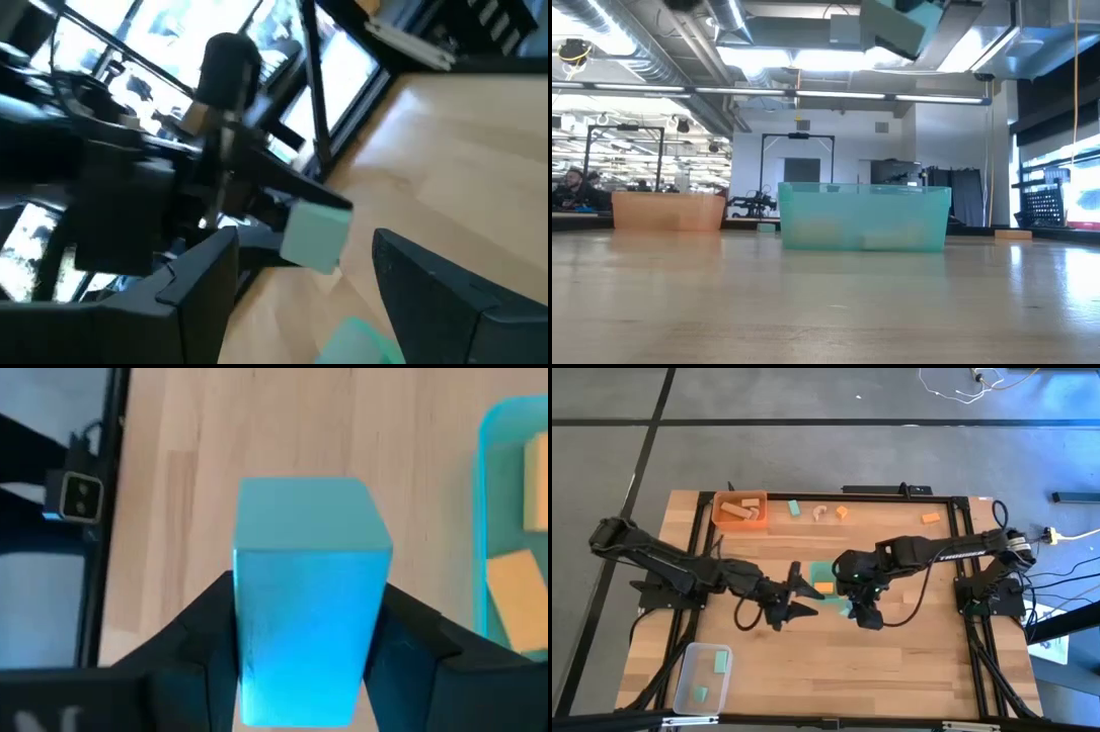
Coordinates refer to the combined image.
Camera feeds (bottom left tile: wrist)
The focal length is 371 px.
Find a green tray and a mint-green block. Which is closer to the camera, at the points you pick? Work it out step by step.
Green tray: at (484, 528), depth ≈ 21.1 cm
Mint-green block: at (313, 595), depth ≈ 7.7 cm
Compare the depths: 7.7 < 21.1
Closer to the camera: mint-green block
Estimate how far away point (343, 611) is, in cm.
7.9
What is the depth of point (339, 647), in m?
0.085
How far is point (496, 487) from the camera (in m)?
0.261
